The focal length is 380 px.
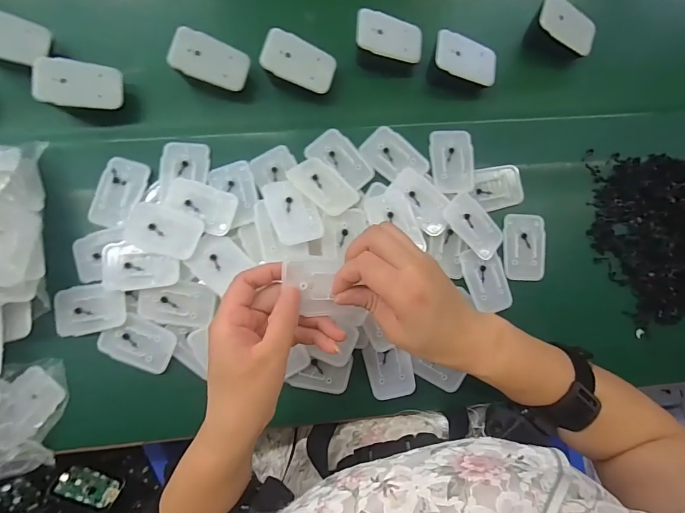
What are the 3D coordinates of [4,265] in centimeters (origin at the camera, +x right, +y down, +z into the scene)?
(-27.7, 0.9, 34.9)

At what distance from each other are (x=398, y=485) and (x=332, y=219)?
0.756ft

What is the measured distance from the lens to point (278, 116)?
0.450 m

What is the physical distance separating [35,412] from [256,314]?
25.4 cm

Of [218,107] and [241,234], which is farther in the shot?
[218,107]

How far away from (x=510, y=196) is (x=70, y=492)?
1.978ft

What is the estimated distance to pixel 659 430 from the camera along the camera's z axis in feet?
0.930

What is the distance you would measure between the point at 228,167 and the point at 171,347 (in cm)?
18.5

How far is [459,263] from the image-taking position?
0.386 metres

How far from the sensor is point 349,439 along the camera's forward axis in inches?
14.53

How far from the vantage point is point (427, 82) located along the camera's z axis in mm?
429

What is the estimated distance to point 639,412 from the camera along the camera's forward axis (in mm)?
292

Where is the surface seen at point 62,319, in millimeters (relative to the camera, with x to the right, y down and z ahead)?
(-262, 61, 391)

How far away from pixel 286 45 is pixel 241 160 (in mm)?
120

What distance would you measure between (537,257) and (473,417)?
177 mm

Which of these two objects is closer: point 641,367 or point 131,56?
point 641,367

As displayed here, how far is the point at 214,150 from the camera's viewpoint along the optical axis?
41.0 centimetres

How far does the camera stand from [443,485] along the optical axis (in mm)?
225

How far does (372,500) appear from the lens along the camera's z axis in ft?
0.755

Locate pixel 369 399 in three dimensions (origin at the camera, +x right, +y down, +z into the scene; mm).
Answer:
(28, 141, 374)

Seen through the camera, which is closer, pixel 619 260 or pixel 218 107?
pixel 619 260
